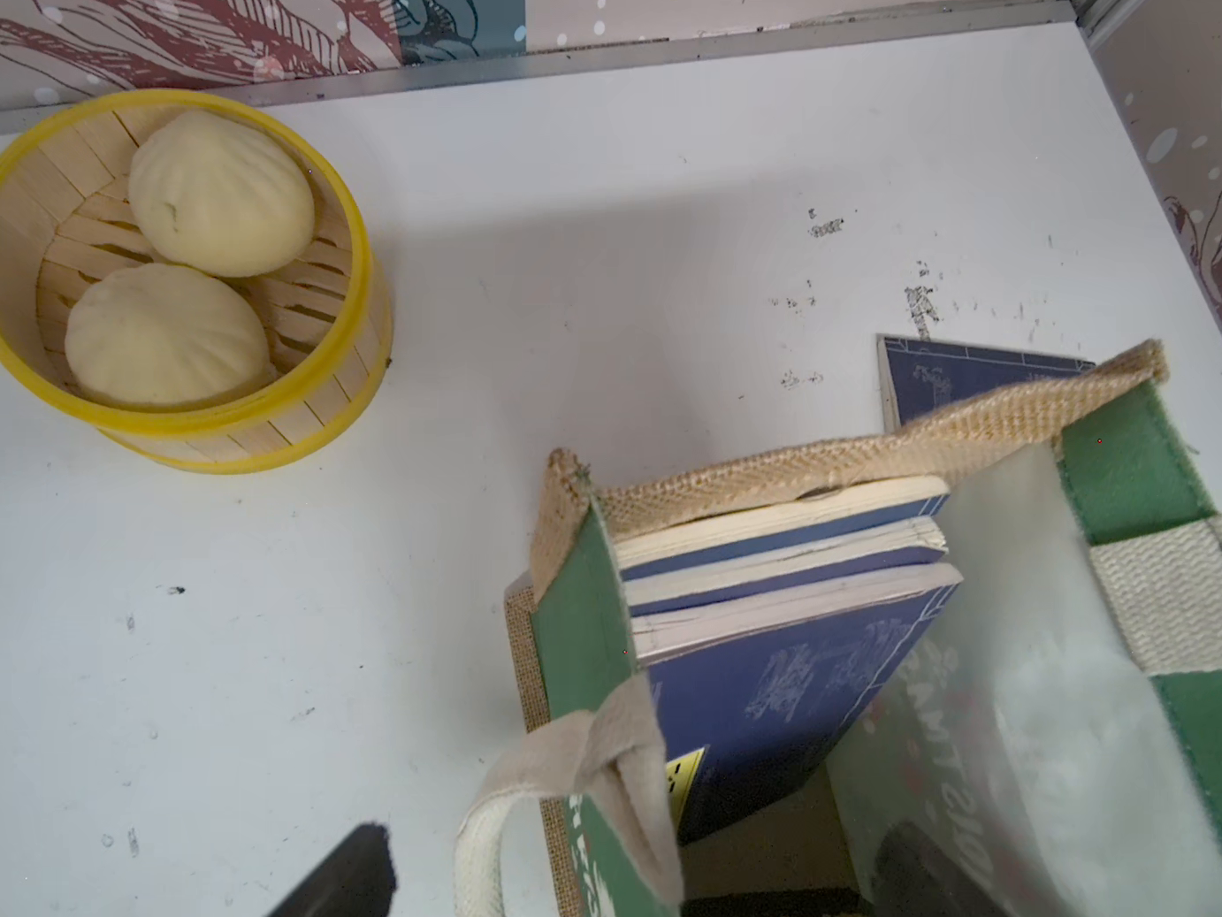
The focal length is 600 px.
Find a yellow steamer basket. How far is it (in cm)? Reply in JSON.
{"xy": [48, 227], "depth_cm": 29.1}
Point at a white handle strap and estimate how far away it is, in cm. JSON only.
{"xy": [596, 754], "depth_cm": 11.4}
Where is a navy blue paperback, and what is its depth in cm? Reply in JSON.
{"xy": [761, 699], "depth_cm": 23.2}
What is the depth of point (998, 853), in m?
0.237
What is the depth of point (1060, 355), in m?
0.463
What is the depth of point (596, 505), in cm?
12.4
